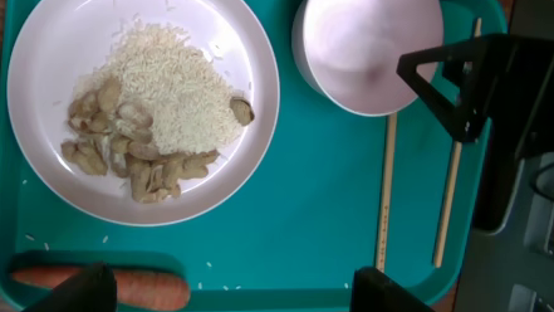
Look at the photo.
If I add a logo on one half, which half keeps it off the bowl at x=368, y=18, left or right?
left
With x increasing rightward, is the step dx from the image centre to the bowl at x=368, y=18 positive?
yes
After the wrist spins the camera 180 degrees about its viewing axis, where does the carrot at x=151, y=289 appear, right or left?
right
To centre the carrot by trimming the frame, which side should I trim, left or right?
right
